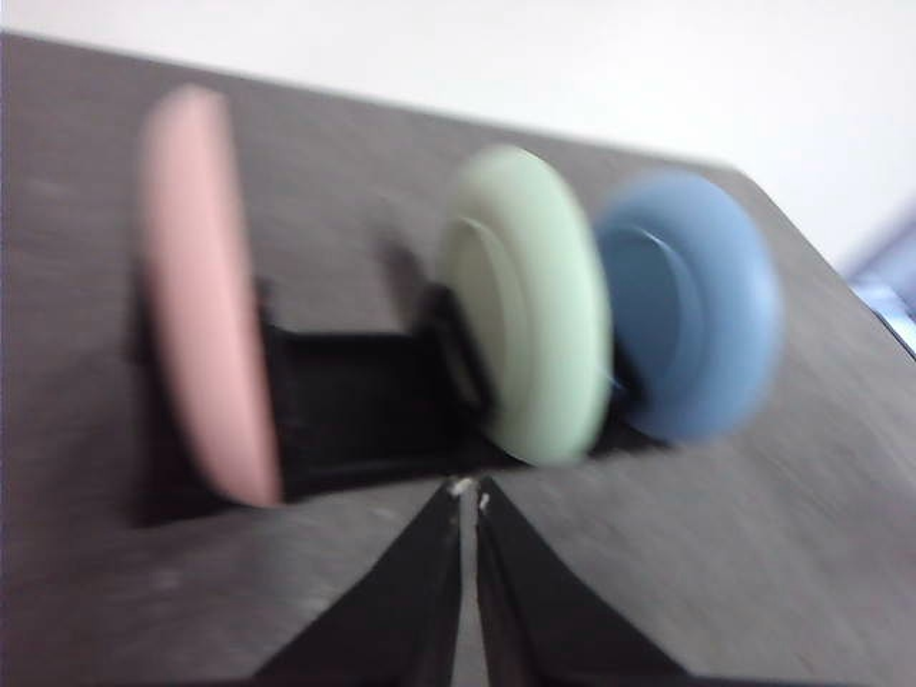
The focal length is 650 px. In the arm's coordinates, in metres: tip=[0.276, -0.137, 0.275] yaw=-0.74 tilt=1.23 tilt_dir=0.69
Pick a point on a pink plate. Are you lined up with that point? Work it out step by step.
Pink plate: at (208, 294)
Where the gripper would land if lowered vertically: below the image
Error right in the image ≈ -0.072 m
Error up in the image ≈ 0.110 m
Image right, in the arm's axes = (cos(yaw), sin(yaw)) = (cos(-0.74), sin(-0.74)) = (0.738, -0.674)
Image up, in the arm's axes = (-sin(yaw), cos(yaw)) = (0.674, 0.738)
Move = error right × image right + error up × image up = -0.072 × (0.738, -0.674) + 0.110 × (0.674, 0.738) = (0.021, 0.130) m
New position = tip + move = (0.276, -0.137) + (0.021, 0.130) = (0.297, -0.007) m
Distance to move = √(0.021² + 0.130²) = 0.132 m
Lined up (within 0.02 m)? 0.132 ≥ 0.02, so no
